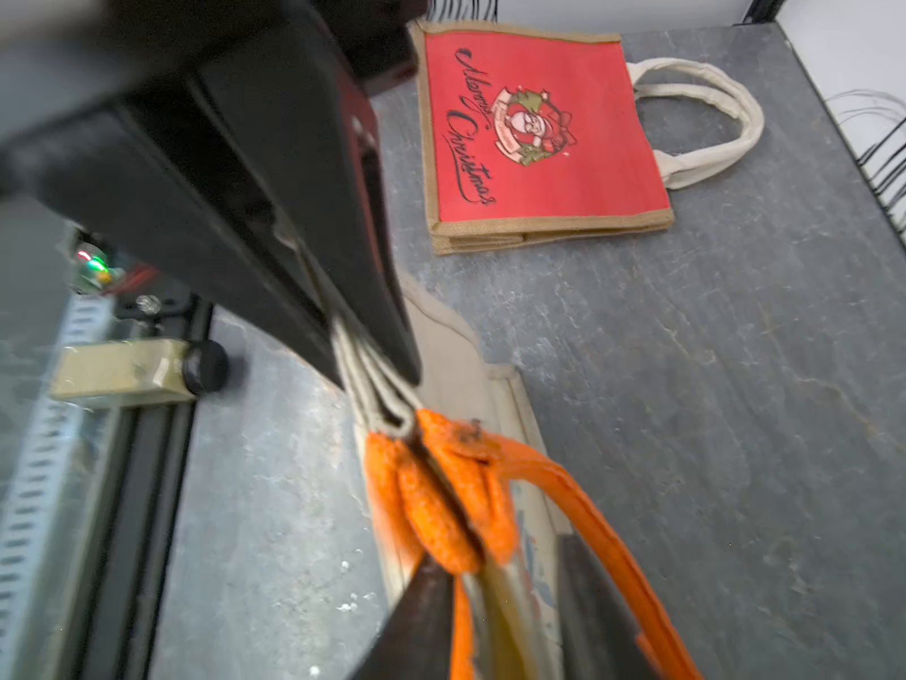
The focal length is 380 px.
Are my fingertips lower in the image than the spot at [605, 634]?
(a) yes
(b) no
(b)

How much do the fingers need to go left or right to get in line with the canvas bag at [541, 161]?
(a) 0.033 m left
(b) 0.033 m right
(b)

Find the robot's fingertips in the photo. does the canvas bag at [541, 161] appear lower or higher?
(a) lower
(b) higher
(b)

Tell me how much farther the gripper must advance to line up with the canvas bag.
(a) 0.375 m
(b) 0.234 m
(a)

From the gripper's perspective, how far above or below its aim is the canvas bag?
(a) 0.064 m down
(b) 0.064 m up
(b)

